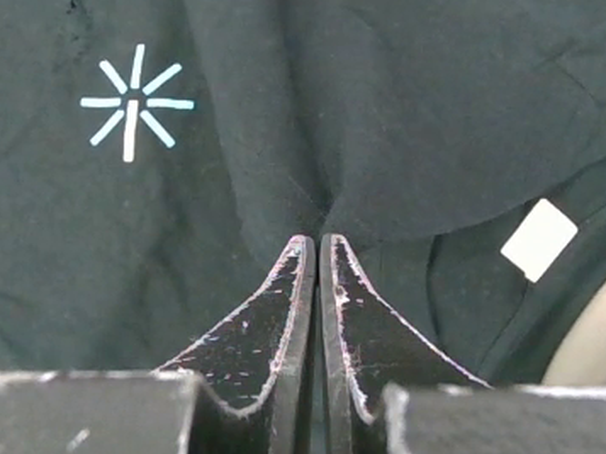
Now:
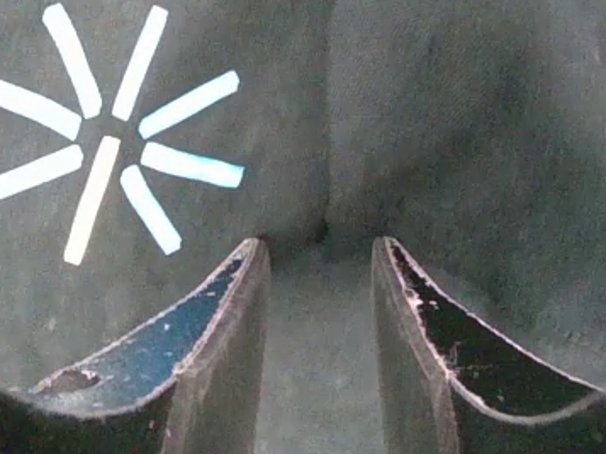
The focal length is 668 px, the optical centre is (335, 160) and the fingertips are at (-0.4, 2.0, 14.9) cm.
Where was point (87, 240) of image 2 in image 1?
[132, 148]
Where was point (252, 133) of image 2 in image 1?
[192, 85]
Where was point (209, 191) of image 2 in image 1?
[180, 112]
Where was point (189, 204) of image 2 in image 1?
[173, 121]
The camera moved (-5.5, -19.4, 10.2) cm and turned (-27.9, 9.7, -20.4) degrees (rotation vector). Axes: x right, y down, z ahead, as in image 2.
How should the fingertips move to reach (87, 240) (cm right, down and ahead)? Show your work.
Same point in image 1: (132, 148)
Lens distortion: small
Corrected for the turn = (132, 148) rotated by (27.9, -9.7, 20.4) degrees = (40, -338)
Disparity in y = -338 − 240 = -578 px
Pixels from centre = -338 − 160 = -498 px
Depth = (focal length × move down − pixels from centre × move ahead) ÷ disparity = (668 × (-19.4) − (-498) × 10.2) ÷ (-578) = (-12959.2 − (-5079.6)) ÷ (-578) = -7879.6 ÷ (-578) = 13.6 cm
Right of the camera = (x − centre x) × depth ÷ focal length = (87 − 335) × 13.6 ÷ 668 = -5.0 cm
Down from the camera = (y − centre y) × depth ÷ focal length = (240 − 160) × 13.6 ÷ 668 = 1.6 cm
From the fingertips = (right, down, depth) − fingertips = (-5.0, 1.6, 13.6) − (-0.4, 2.0, 14.9) = (-4.6, -0.4, -1.3) cm
Between the fingers? maybe
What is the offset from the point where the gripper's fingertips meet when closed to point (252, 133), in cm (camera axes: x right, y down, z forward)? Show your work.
Same point in image 1: (192, 85)
Lens distortion: small
Corrected for the turn = (192, 85) rotated by (27.9, -9.7, 20.4) degrees = (135, -394)
Disparity in y = -394 − 133 = -527 px
Pixels from centre = -394 − 160 = -554 px
Depth = (focal length × move down − pixels from centre × move ahead) ÷ disparity = (668 × (-19.4) − (-554) × 10.2) ÷ (-527) = (-12959.2 − (-5650.8)) ÷ (-527) = -7308.4 ÷ (-527) = 13.9 cm
Right of the camera = (x − centre x) × depth ÷ focal length = (252 − 335) × 13.9 ÷ 668 = -1.7 cm
Down from the camera = (y − centre y) × depth ÷ focal length = (133 − 160) × 13.9 ÷ 668 = -0.6 cm
From the fingertips = (right, down, depth) − fingertips = (-1.7, -0.6, 13.9) − (-0.4, 2.0, 14.9) = (-1.3, -2.6, -1.0) cm
Between the fingers? no
